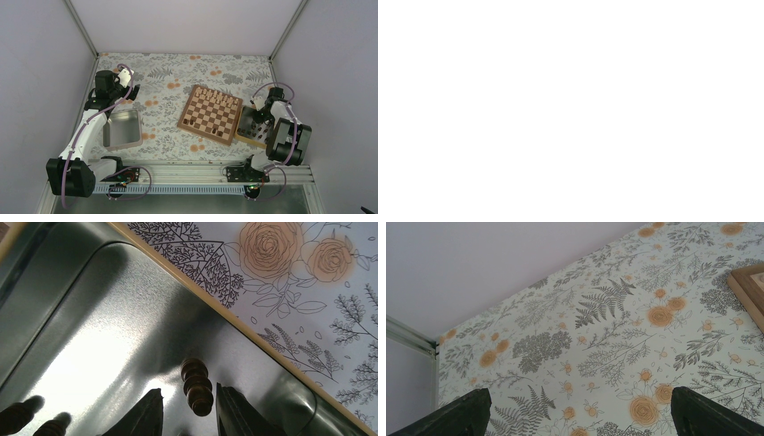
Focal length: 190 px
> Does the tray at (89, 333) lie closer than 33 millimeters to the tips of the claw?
No
